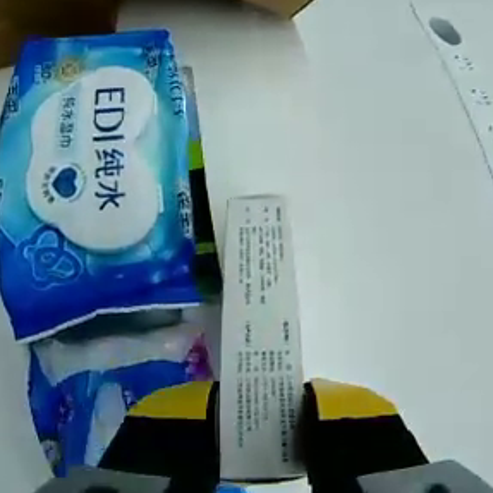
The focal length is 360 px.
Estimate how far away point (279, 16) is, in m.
0.272
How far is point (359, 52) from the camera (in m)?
0.276
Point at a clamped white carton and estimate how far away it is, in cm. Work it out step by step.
Pixel: (261, 335)
Endpoints: (222, 340), (299, 340)
Size in the image = 299 - 222 = 77 px
Actual size ≈ 2.5 cm
Distance from the camera = focal length * actual size / size in the image = 360 * 2.5 / 77 = 11.7 cm
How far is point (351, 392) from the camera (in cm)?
9.5
